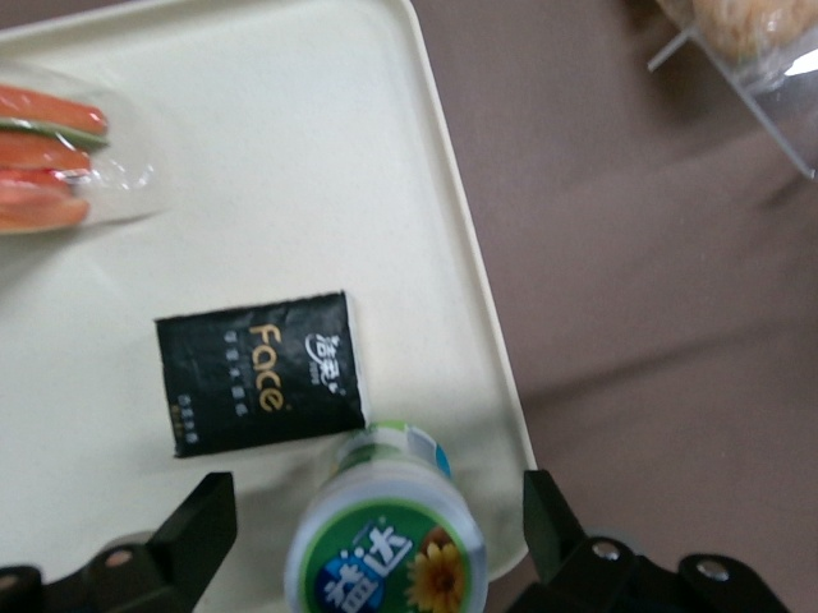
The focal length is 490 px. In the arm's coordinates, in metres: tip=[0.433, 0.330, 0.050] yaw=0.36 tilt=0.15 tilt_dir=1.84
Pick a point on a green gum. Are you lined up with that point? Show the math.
Green gum: at (387, 545)
Spot straight below the gripper: (383, 476)
Gap right in the picture: about 0.002 m
Gap up in the picture: about -0.011 m
Picture right, in the arm's axes = (cos(yaw), sin(yaw)) = (cos(0.36), sin(0.36)) = (0.936, 0.352)
Picture up, in the arm's axes = (-sin(yaw), cos(yaw)) = (-0.352, 0.936)
Move = gap right * picture right + gap up * picture up = 0.002 * (0.936, 0.352) + (-0.011) * (-0.352, 0.936) = (0.006, -0.010) m
Goal = tip + move = (0.433, 0.330) + (0.006, -0.010) = (0.439, 0.320) m
Length of the move = sqrt(0.006^2 + (-0.010)^2) = 0.012 m
Lined up (within 0.02 m)? 0.012 < 0.02, so yes
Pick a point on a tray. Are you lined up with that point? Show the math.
Tray: at (256, 178)
Spot straight below the gripper: (383, 476)
Gap right in the picture: about -0.055 m
Gap up in the picture: about 0.112 m
Picture right, in the arm's axes = (cos(yaw), sin(yaw)) = (cos(0.36), sin(0.36)) = (0.936, 0.352)
Picture up, in the arm's axes = (-sin(yaw), cos(yaw)) = (-0.352, 0.936)
Move = gap right * picture right + gap up * picture up = -0.055 * (0.936, 0.352) + 0.112 * (-0.352, 0.936) = (-0.091, 0.085) m
Goal = tip + move = (0.433, 0.330) + (-0.091, 0.085) = (0.342, 0.415) m
Length of the move = sqrt((-0.091)^2 + 0.085^2) = 0.125 m
Lined up (within 0.02 m)? 0.125 >= 0.02, so no
